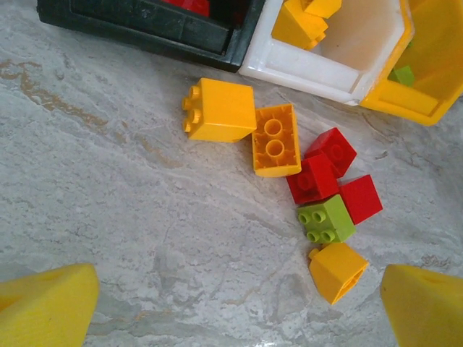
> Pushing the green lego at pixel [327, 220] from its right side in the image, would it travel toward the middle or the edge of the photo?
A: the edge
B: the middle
B: the middle
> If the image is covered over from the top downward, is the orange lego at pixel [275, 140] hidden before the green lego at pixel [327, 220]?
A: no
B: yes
B: yes
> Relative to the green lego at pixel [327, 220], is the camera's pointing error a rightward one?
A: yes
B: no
B: no
